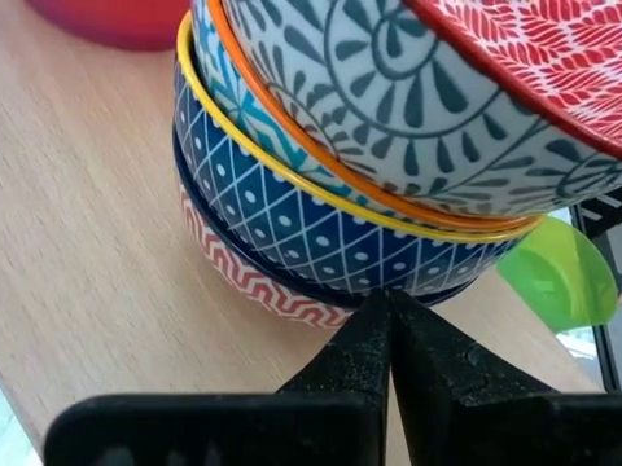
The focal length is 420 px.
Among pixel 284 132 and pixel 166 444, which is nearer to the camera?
pixel 166 444

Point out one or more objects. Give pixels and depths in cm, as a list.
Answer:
- lowest bowl (254, 286): 12.4 cm

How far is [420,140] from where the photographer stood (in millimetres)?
75

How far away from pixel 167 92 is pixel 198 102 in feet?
0.401

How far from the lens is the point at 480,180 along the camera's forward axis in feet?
0.256

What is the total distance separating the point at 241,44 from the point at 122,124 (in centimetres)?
12.5

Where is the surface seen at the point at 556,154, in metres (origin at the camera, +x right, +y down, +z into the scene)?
(0.042, -0.014, 0.069)

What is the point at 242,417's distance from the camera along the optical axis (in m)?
0.035

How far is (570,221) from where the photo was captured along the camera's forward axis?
0.492 metres

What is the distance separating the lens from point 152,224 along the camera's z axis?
0.170 meters

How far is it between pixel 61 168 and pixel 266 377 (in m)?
0.114

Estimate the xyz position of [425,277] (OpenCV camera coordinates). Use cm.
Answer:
(2.9, 1.1, 10.5)

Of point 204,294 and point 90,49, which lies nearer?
point 204,294

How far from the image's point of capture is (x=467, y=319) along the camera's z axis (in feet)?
0.627

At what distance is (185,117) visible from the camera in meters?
0.109

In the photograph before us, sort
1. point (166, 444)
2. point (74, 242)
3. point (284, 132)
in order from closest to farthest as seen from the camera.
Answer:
1. point (166, 444)
2. point (284, 132)
3. point (74, 242)

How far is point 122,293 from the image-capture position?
153 millimetres

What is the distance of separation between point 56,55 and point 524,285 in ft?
1.352
